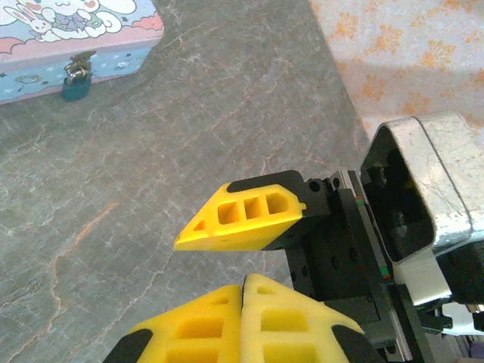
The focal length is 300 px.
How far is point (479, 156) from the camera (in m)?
0.09
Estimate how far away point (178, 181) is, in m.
0.35
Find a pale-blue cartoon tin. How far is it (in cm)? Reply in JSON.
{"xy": [76, 38], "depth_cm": 24.0}
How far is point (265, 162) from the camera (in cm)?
44.0
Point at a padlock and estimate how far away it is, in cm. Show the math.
Location: (76, 82)
Edge pixels: (66, 74), (91, 77)
Size in the image = sqrt((91 - 66)^2 + (77 - 74)^2) = 25 px
True size ≈ 2.2 cm
Distance = focal length * true size / size in the image = 300 * 2.2 / 25 = 26.4 cm
